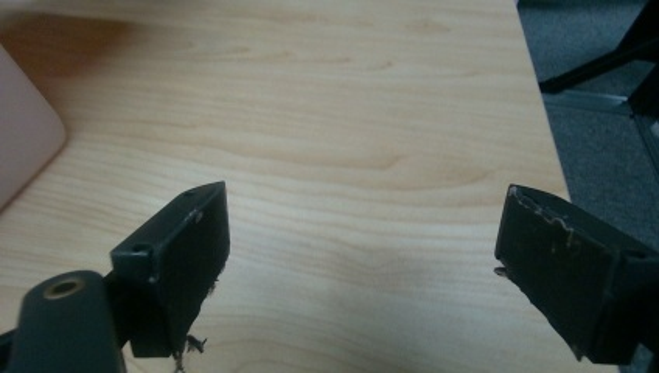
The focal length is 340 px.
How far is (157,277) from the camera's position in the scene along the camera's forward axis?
6.3cm

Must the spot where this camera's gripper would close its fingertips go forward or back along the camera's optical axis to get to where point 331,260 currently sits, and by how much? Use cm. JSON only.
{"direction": "forward", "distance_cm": 5.2}

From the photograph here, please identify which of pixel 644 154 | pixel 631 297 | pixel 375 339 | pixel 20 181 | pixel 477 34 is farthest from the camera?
pixel 644 154

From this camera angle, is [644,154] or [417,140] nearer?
[417,140]

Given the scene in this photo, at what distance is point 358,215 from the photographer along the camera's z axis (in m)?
0.18

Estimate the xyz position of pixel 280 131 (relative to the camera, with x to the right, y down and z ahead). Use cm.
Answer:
(-3.1, -3.6, 22.0)

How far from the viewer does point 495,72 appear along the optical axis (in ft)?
0.84

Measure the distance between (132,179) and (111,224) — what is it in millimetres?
31

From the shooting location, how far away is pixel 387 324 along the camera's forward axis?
0.15 meters

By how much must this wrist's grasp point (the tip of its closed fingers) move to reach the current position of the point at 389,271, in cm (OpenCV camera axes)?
(2.0, 3.4, 4.8)

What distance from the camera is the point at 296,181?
0.638ft

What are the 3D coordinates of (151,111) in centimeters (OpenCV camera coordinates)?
(-12.3, -5.2, 23.4)

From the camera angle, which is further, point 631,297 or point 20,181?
point 20,181

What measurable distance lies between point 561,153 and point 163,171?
1.22m

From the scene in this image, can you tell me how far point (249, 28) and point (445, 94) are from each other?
0.597 ft

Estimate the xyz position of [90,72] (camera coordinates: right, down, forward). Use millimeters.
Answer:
(-188, -90, 264)

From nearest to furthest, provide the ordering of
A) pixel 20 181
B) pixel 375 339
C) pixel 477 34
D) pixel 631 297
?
1. pixel 631 297
2. pixel 375 339
3. pixel 20 181
4. pixel 477 34

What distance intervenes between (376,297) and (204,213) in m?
0.10

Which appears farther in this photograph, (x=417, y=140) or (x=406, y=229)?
(x=417, y=140)

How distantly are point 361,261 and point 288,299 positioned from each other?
0.126 ft

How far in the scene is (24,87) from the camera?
183 mm

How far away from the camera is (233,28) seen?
302mm

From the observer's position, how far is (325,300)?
0.498ft

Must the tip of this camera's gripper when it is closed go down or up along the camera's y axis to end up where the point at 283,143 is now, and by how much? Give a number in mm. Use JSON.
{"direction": "up", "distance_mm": 33}

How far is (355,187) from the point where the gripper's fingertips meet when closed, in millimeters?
80

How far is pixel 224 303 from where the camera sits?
0.498ft

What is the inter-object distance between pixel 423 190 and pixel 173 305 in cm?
15.0
